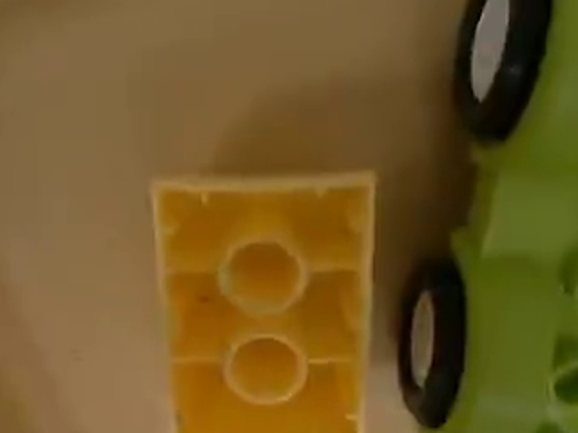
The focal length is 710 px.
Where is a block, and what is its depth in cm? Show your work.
Position in the image: (265, 256)
Endpoints: (165, 314), (370, 314)
Size in the image = 370 - 165 = 205 px
Physical size ≈ 3.1 cm
Depth = focal length * physical size / size in the image = 710 * 3.1 / 205 = 10.7 cm
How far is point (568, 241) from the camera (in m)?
0.101
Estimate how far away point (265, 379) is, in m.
0.112
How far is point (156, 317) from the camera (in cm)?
14.1
